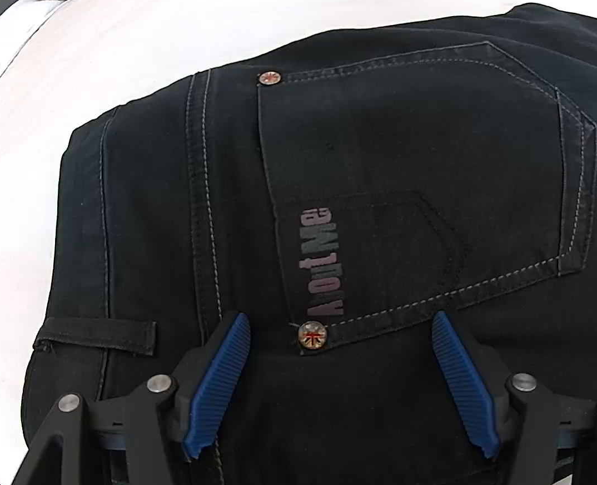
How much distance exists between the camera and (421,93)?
0.139m

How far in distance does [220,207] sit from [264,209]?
0.019 metres

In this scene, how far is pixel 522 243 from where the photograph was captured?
4.46 inches

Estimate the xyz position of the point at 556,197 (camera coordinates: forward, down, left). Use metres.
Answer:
(0.113, -0.018, -0.108)

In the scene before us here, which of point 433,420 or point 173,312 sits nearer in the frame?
point 433,420

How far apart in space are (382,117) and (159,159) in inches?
4.25

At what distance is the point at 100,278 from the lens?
0.451 ft

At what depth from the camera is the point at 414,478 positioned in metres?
0.089

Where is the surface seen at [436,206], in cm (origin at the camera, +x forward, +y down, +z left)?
(12.5, -1.4, -5.3)

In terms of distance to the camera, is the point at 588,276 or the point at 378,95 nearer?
the point at 588,276

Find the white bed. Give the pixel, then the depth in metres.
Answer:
(116, 36), 0.327 metres

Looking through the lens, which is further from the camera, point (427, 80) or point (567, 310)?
point (427, 80)

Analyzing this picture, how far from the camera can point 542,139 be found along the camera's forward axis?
11.9cm

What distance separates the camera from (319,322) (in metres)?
0.126

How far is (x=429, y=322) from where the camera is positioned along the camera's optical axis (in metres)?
0.116

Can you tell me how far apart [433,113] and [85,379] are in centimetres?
19.1

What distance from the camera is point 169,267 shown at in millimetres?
139

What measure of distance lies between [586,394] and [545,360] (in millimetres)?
26
